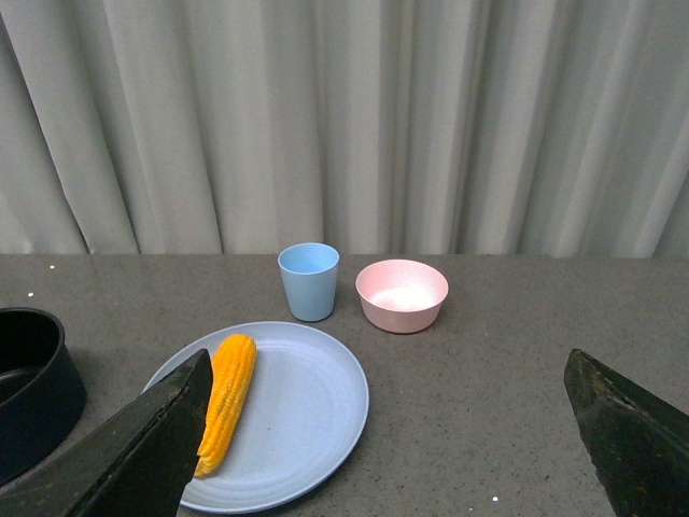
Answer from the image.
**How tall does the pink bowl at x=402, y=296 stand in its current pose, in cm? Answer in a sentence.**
It's 4.2 cm tall.

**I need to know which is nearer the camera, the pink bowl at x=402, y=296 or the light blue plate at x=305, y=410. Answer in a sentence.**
Pretty sure it's the light blue plate.

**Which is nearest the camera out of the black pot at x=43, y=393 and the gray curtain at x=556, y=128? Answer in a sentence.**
It looks like the black pot is nearer.

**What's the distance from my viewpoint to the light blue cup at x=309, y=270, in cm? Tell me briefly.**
58.1 cm or so.

